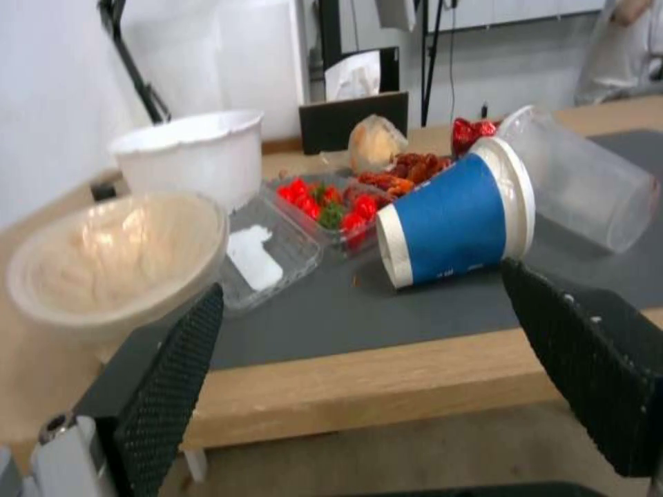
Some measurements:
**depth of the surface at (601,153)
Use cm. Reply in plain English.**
From where the picture was taken, the surface at (601,153) is about 30.5cm away.

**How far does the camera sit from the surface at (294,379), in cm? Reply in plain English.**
In this image, the depth of the surface at (294,379) is roughly 22.2cm.

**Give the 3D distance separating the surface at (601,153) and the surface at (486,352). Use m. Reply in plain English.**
Between the surface at (601,153) and the surface at (486,352), the distance is 0.204m.

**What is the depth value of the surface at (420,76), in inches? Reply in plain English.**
Relative to the camera, the surface at (420,76) sits at a depth of 102.3in.

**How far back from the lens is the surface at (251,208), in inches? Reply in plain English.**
From the viewpoint of this photo, the surface at (251,208) is 17.6in away.

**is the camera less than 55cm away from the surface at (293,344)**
yes

